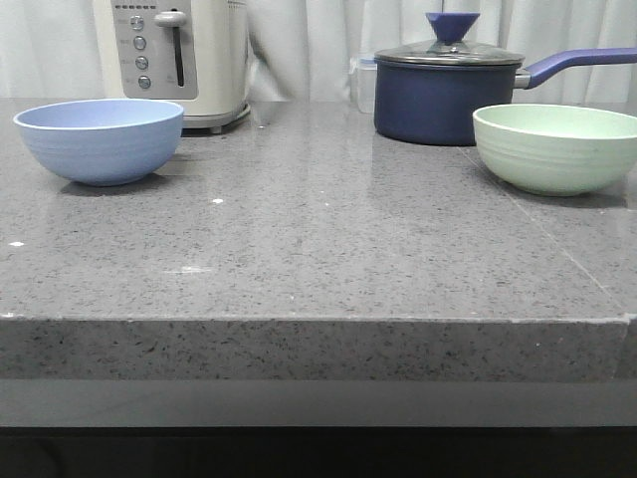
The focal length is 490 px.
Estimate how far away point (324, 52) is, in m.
0.791
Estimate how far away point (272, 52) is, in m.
0.836
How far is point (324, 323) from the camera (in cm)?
24.4
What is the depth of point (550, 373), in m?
0.255
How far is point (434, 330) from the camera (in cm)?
24.5
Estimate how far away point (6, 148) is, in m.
0.872
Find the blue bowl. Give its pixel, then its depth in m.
(98, 142), 0.370 m
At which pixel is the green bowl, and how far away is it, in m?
(544, 149), 0.355 m
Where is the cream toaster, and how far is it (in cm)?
(190, 56), 54.3 cm
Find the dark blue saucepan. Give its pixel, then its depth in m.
(419, 105), 0.533 m
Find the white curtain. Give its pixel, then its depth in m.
(299, 50), 0.837 m
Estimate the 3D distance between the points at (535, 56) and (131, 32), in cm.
62.7
